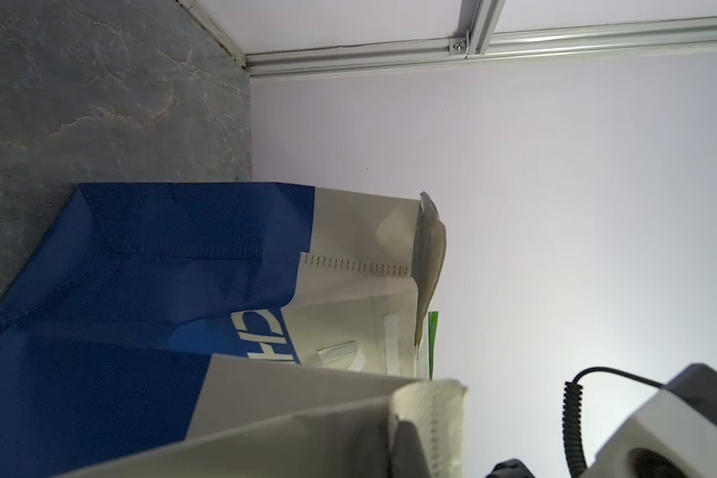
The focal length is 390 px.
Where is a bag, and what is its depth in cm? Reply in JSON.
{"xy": [259, 270], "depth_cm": 26.7}
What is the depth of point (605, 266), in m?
0.677
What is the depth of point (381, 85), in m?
0.699
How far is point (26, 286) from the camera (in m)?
0.253
